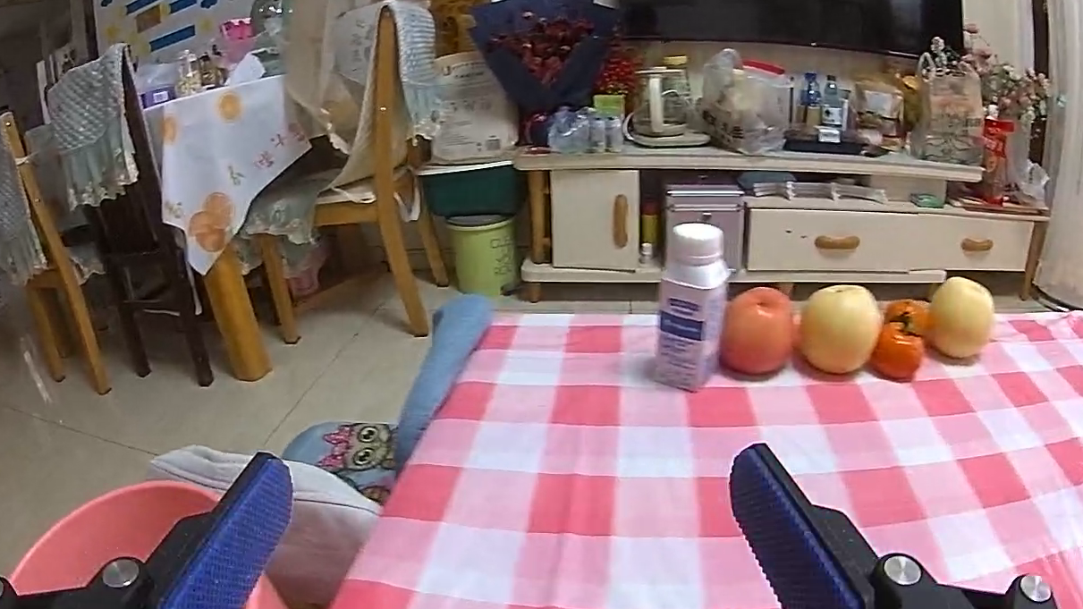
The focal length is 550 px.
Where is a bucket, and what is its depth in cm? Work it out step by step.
Location: (485, 256)
Endpoints: (455, 258), (515, 253)
Apparent span = √((515 − 455)² + (258 − 253)²) = 60 px
Physical span ≈ 19.2 cm
Distance = focal length × physical span ÷ apparent span = 550 × 19.2 ÷ 60 = 176.0 cm
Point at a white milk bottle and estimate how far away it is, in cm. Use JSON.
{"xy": [694, 276], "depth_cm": 41.0}
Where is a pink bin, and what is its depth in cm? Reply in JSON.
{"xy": [122, 522], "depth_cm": 28.9}
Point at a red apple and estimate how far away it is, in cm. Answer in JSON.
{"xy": [758, 333], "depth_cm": 43.6}
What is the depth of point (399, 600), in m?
0.282
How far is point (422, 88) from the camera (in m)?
1.376
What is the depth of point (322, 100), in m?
1.098
